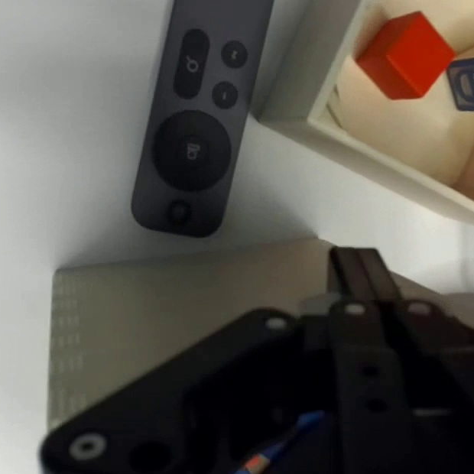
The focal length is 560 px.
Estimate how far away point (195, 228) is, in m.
0.277
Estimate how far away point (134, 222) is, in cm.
27.5
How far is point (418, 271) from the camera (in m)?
0.332
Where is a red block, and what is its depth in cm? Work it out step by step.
Location: (407, 56)
Edges: (381, 29), (431, 85)
Span in pixels = sqrt((431 - 381)^2 + (85 - 29)^2) = 75 px
Actual span: about 3.8 cm
Depth = focal length * actual span / span in pixels = 560 * 3.8 / 75 = 28.4 cm
